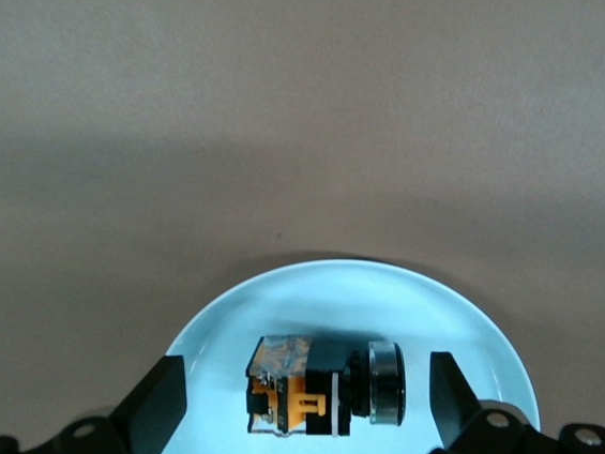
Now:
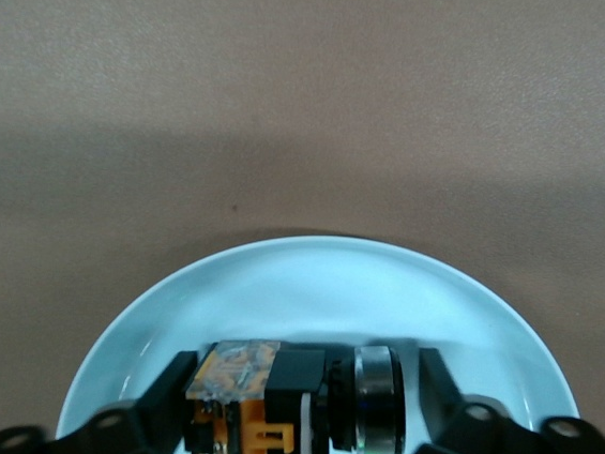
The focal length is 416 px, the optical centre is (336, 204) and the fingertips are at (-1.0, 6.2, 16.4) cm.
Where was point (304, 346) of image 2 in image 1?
[329, 340]
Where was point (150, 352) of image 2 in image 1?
[211, 345]
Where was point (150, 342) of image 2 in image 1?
[210, 338]
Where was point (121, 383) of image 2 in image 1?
[190, 366]
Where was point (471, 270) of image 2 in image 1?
[457, 285]
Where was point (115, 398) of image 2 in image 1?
[185, 377]
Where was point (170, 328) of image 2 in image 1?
[226, 328]
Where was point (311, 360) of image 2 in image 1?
[336, 350]
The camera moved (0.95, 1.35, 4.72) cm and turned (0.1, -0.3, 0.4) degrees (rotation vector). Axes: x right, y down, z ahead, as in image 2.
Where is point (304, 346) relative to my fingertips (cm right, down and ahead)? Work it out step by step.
Match in image 1: (329, 340)
Lens distortion: small
With the camera's turn undone = (329, 340) rotated by (-0.1, 0.3, -0.4) degrees = (332, 341)
Parallax in x = 332 - 304 = 28 px
Pixels from centre = 332 - 336 = -4 px
Depth = (focal length * move right - pixels from centre * move ahead) / parallax = (416 * 0.95 - (-4) * 4.72) / 28 = (395.2 - (-18.88)) / 28 = 414.08 / 28 = 14.8 cm
Right of the camera = (x - centre x) * depth / focal length = (304 - 336) * 14.8 / 416 = -1.1 cm
Down from the camera = (y - centre y) * depth / focal length = (346 - 204) * 14.8 / 416 = 5.1 cm
Offset = (right, down, depth) - fingertips = (-1.1, 5.1, 14.8) - (-1.0, 6.2, 16.4) = (-0.1, -1.1, -1.6) cm
Between the fingers? maybe
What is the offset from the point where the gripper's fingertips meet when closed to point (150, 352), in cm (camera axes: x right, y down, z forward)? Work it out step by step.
Match in image 1: (211, 345)
Lens distortion: small
With the camera's turn undone = (211, 345) rotated by (-0.1, 0.3, -0.4) degrees = (214, 346)
Parallax in x = 214 - 150 = 64 px
Pixels from centre = 214 - 336 = -122 px
Depth = (focal length * move right - pixels from centre * move ahead) / parallax = (416 * 0.95 - (-122) * 4.72) / 64 = (395.2 - (-575.84)) / 64 = 971.04 / 64 = 15.2 cm
Right of the camera = (x - centre x) * depth / focal length = (150 - 336) * 15.2 / 416 = -6.8 cm
Down from the camera = (y - centre y) * depth / focal length = (352 - 204) * 15.2 / 416 = 5.4 cm
Offset = (right, down, depth) - fingertips = (-6.8, 5.4, 15.2) - (-1.0, 6.2, 16.4) = (-5.8, -0.8, -1.2) cm
Between the fingers? no
